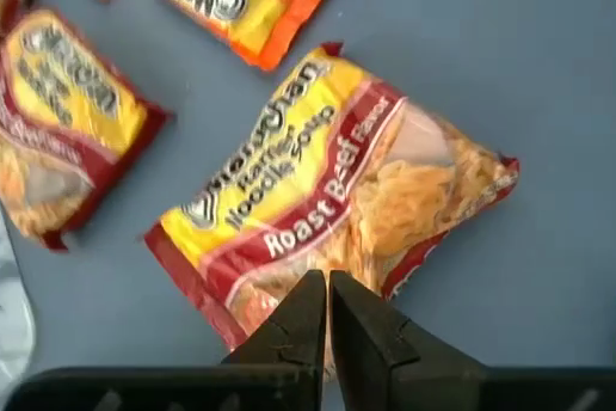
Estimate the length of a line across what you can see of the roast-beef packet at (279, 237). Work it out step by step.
Real size ≈ 12.4 cm
Opposite edges: (198, 309), (423, 110)
Apparent size = √((423 - 198)² + (309 - 110)²) = 300 px
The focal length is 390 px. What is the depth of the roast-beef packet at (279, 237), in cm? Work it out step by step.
Depth = focal length · real size / apparent size = 390 · 12.4 / 300 = 16.1 cm
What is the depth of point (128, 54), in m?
0.256
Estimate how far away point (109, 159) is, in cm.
21.7
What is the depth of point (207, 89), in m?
0.227
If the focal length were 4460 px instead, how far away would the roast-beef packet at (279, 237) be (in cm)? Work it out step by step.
Depth = focal length · real size / apparent size = 4460 · 12.4 / 300 = 184.3 cm
